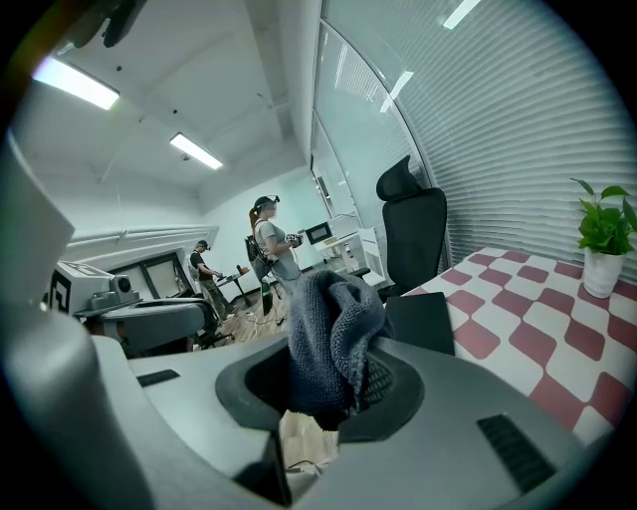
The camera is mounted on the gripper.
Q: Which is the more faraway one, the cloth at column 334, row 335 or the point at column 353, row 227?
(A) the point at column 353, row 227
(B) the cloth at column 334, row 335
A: A
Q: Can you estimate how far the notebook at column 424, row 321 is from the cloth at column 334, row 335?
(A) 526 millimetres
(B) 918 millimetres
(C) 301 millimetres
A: C
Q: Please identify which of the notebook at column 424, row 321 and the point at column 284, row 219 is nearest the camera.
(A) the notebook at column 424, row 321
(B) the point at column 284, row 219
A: A
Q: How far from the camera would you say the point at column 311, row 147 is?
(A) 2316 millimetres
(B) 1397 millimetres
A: A
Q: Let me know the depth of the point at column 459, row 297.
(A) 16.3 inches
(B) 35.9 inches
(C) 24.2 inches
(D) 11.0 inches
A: D
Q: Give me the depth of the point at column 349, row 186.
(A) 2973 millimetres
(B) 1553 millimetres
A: B
